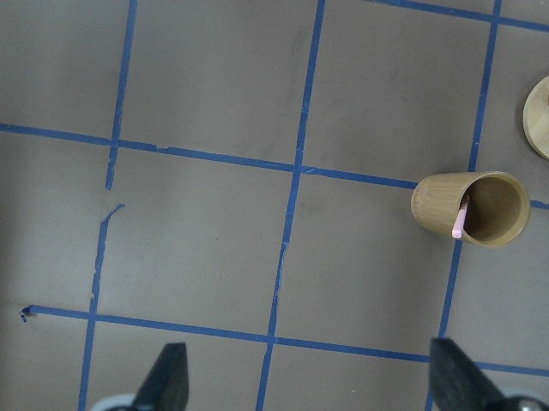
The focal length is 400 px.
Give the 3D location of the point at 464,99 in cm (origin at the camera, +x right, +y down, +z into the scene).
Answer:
(25.0, -14.0, 53.5)

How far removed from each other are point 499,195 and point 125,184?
0.467 m

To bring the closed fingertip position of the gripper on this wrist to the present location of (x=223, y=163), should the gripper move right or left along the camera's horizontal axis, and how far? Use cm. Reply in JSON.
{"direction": "left", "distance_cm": 8.6}

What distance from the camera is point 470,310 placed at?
555mm

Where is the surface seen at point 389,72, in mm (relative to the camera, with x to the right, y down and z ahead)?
(146, -175, 530)

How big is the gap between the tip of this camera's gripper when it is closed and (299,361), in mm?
425

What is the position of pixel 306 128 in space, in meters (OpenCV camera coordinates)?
(0.036, -0.101, 0.531)

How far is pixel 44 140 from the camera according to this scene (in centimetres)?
52.2

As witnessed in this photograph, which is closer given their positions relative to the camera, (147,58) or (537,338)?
(147,58)

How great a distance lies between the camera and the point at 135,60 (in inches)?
20.41

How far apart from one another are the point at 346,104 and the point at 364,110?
0.080 ft

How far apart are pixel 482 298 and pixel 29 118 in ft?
2.169

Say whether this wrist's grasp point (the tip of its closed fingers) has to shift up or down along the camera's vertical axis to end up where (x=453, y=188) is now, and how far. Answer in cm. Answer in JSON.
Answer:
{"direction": "up", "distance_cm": 7.6}

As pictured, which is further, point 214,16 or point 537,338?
point 537,338

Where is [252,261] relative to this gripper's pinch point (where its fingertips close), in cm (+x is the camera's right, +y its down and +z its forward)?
(-4.7, 2.0, 38.1)

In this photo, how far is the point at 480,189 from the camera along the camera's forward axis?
19.73 inches

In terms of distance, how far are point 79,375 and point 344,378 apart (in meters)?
0.367

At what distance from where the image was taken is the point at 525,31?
1.746 ft

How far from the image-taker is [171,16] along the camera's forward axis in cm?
51.6

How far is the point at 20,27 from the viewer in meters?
0.511

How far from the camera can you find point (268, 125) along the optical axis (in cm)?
52.9

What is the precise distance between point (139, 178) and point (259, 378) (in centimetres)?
32.0

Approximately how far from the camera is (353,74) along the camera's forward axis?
52.8 centimetres

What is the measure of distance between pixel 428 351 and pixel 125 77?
557mm
